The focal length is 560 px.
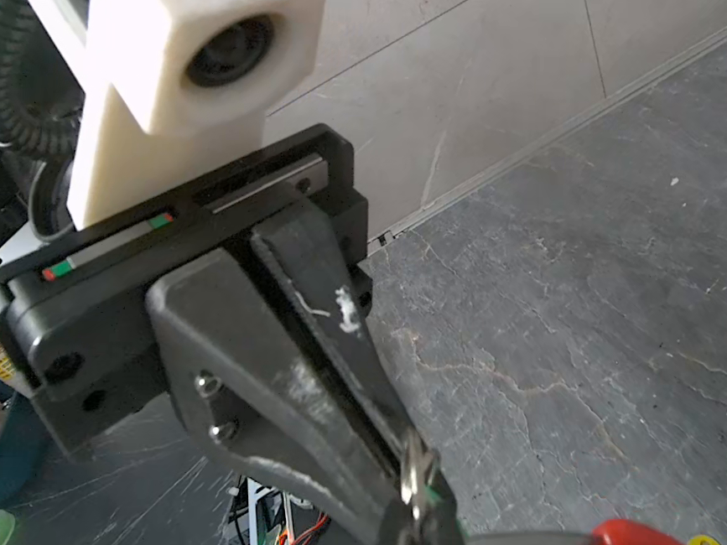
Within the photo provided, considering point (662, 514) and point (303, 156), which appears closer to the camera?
point (303, 156)

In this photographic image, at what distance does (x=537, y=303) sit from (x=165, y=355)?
45.5 cm

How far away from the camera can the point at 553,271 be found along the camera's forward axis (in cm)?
55.9

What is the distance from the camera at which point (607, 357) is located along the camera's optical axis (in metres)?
0.48

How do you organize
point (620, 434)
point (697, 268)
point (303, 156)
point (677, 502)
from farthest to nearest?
point (697, 268), point (620, 434), point (677, 502), point (303, 156)

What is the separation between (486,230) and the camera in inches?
25.19

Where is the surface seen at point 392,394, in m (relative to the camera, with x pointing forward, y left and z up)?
(0.139, -0.008, -0.027)

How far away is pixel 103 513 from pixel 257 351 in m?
0.61

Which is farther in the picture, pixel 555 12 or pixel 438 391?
pixel 555 12

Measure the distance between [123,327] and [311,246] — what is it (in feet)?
0.16

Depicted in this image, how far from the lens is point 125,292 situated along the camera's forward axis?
0.462 ft

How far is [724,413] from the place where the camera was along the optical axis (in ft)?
1.33

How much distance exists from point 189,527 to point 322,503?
0.50 metres

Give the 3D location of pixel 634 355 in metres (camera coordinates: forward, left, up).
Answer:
(0.466, -0.231, -0.064)

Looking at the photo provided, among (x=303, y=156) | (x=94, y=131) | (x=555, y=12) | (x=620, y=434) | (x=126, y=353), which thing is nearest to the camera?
(x=94, y=131)

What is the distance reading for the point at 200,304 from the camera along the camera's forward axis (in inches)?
5.48

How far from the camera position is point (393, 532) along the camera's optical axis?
0.286 ft

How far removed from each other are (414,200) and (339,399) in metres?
0.66

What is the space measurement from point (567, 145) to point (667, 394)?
1.071ft

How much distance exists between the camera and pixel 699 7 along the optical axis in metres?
0.69

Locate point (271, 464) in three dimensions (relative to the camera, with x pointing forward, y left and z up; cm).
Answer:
(15.8, 2.3, -4.6)

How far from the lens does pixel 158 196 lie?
161mm

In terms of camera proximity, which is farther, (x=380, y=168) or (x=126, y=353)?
(x=380, y=168)
